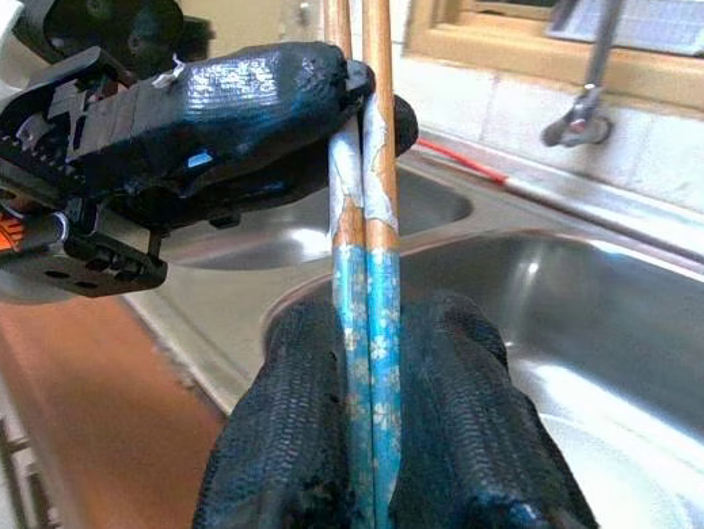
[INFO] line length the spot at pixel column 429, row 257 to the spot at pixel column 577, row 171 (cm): 24.5
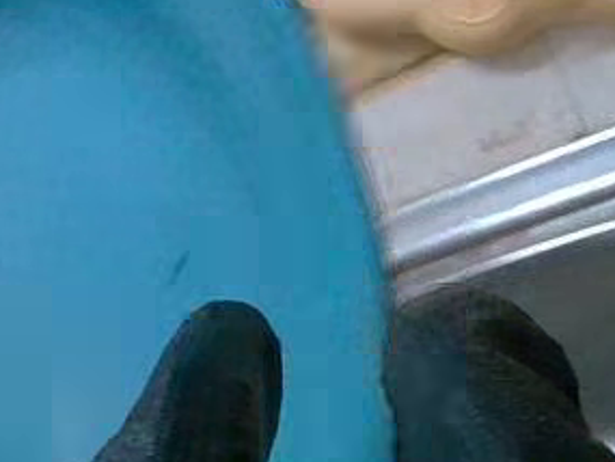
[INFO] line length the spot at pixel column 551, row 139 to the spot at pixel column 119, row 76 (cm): 46.0
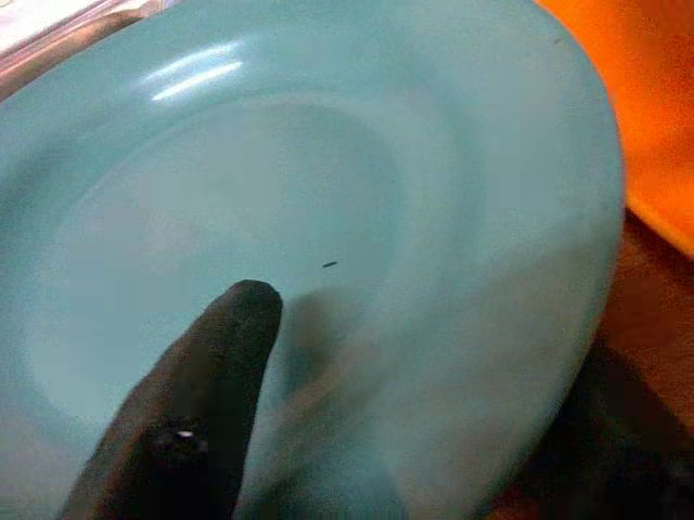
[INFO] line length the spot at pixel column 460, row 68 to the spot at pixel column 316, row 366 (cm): 8.6
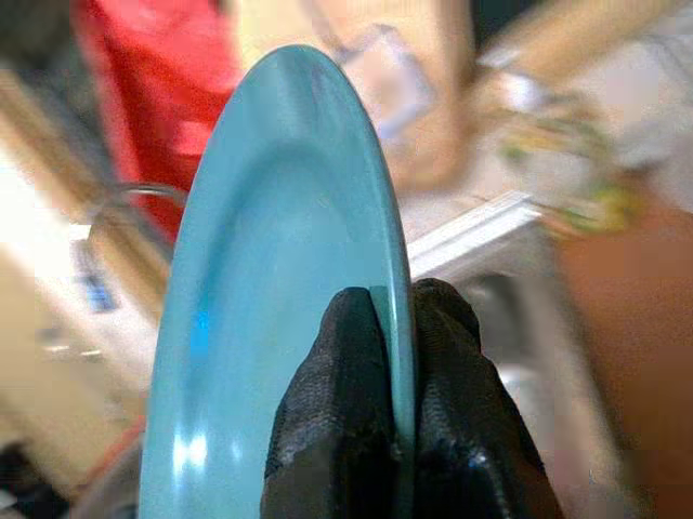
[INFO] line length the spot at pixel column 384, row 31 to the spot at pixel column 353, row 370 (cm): 48.9
